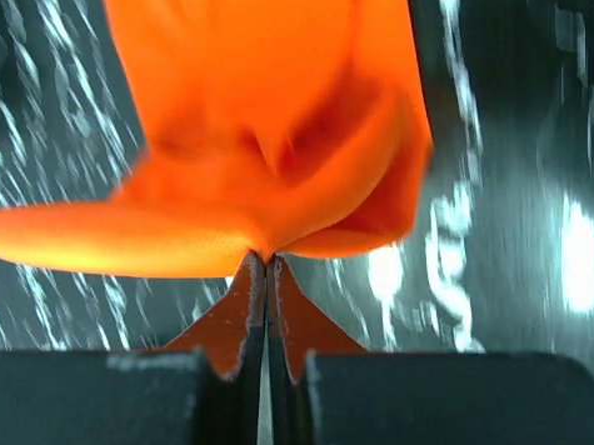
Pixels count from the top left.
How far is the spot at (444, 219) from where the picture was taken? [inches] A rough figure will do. About 12 in
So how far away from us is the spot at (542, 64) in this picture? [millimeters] About 246 mm
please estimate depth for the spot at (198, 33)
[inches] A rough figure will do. About 13 in
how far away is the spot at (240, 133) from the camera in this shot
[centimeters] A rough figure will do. About 33 cm
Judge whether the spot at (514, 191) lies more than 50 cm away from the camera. No
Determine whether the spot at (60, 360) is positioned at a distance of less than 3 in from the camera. Yes
